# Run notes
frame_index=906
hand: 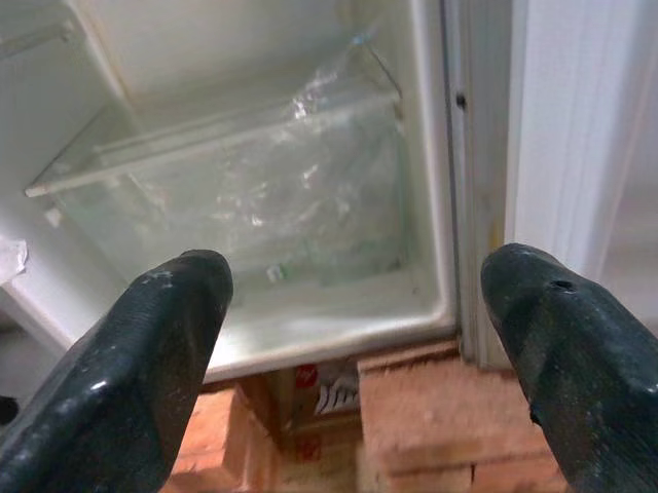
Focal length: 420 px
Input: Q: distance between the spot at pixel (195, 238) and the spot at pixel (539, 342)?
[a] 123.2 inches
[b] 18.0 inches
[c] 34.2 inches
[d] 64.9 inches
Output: [b] 18.0 inches
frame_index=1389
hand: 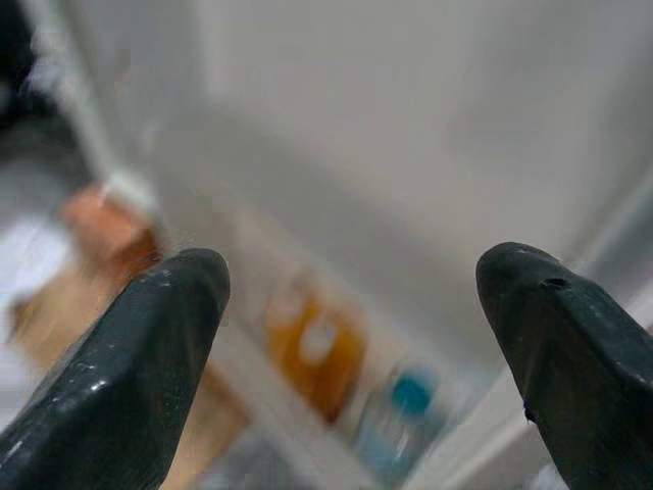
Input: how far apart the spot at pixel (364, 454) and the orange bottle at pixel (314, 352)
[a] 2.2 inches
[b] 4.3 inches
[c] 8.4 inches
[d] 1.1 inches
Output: [b] 4.3 inches
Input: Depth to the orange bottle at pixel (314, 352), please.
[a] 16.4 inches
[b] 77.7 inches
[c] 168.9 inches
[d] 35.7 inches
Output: [a] 16.4 inches
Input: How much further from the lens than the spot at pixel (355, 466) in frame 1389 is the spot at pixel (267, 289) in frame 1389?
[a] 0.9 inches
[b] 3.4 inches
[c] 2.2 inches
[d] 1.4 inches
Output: [b] 3.4 inches
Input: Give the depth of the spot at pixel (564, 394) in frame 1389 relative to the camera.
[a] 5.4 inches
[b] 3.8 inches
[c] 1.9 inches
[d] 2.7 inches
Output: [d] 2.7 inches
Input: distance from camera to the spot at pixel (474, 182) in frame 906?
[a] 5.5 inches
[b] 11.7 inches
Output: [b] 11.7 inches
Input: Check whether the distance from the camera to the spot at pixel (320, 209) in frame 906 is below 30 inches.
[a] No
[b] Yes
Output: [b] Yes
